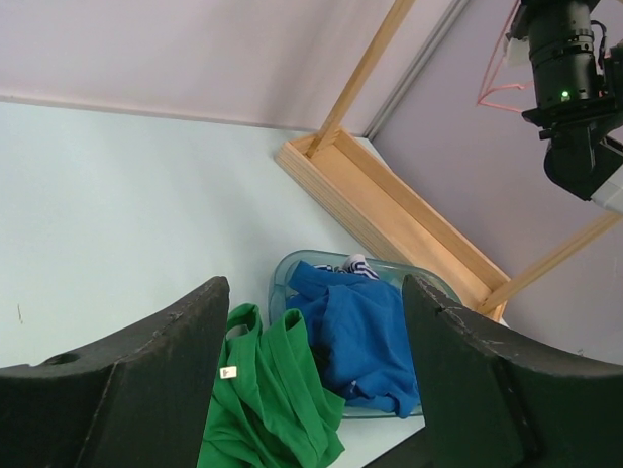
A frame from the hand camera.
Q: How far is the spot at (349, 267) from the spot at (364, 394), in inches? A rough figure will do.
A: I get 8 in.
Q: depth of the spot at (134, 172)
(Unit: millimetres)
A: Close to 667 mm.
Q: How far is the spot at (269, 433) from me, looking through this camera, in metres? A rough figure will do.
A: The spot at (269, 433) sits about 0.43 m away.
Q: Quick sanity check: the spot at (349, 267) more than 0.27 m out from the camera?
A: Yep.
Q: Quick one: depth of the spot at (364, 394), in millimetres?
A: Around 480 mm.
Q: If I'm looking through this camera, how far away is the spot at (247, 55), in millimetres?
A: I'd say 810 mm.
